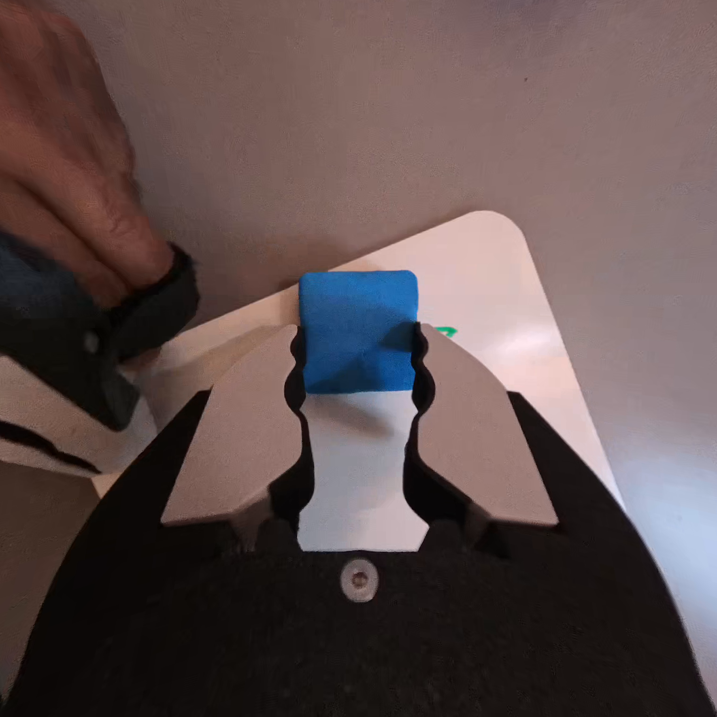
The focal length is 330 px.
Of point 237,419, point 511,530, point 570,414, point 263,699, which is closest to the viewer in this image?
point 263,699

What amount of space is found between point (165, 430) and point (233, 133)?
139 mm

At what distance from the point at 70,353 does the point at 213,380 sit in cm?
8.2

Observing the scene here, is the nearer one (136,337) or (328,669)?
(328,669)

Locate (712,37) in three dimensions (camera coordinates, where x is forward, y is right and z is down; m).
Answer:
(0.154, 0.172, -0.156)

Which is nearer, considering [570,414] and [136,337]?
[136,337]

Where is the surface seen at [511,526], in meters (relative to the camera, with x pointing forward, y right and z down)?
(0.062, 0.028, 0.031)

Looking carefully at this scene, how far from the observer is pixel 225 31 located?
0.474ft

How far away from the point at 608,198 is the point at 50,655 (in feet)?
0.760

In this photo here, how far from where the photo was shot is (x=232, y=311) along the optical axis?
6.02 inches

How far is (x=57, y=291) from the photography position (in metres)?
0.068

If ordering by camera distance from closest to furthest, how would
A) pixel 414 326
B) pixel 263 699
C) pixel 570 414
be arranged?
pixel 263 699
pixel 414 326
pixel 570 414

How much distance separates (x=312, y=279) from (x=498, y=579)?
4.39 inches

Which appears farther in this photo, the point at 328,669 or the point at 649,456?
the point at 649,456

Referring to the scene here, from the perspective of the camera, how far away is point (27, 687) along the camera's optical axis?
0.044m

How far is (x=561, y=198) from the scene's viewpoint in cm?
15.6

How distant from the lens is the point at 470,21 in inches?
5.86

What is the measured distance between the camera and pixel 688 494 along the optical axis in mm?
167

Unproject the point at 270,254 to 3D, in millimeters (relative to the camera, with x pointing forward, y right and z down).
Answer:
(152, -42, -49)

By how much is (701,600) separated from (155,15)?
38.7 cm

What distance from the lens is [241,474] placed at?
7.0cm

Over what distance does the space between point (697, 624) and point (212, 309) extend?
0.292m

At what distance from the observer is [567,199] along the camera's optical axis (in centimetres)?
15.6
